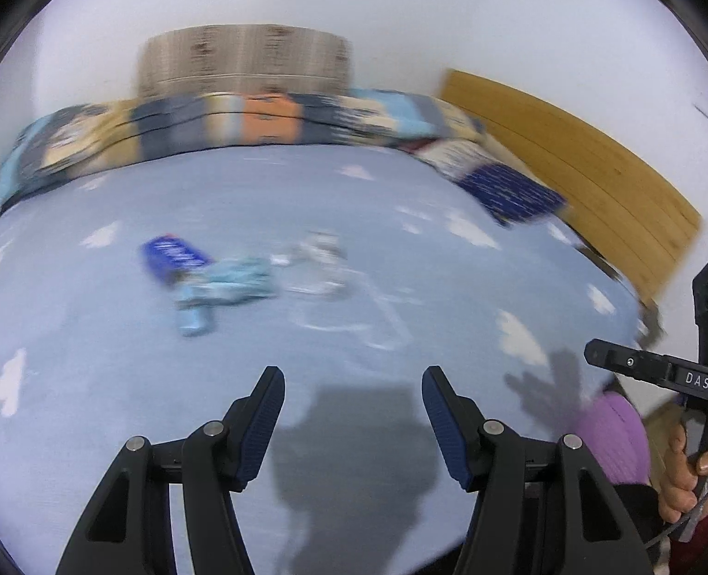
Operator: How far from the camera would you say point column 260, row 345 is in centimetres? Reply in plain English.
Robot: The distance between the lens and point column 260, row 345 is 27.7 centimetres.
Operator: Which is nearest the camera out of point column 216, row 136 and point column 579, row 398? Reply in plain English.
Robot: When point column 216, row 136 and point column 579, row 398 are compared by distance to the camera, the closer is point column 579, row 398.
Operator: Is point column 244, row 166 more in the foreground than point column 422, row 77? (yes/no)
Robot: Yes.
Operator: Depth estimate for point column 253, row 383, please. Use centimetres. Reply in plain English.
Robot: Point column 253, row 383 lies at roughly 24.6 centimetres from the camera.
